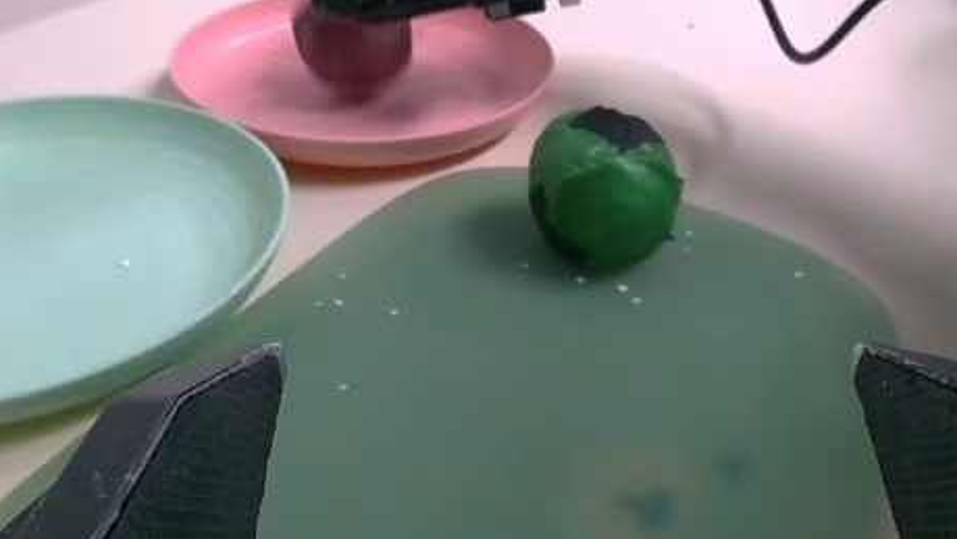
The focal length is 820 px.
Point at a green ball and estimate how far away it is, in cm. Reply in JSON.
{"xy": [604, 184], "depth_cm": 28.2}
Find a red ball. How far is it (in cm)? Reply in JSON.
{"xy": [358, 57], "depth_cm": 39.2}
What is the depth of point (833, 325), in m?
0.29
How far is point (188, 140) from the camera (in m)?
0.36
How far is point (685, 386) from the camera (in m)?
0.27
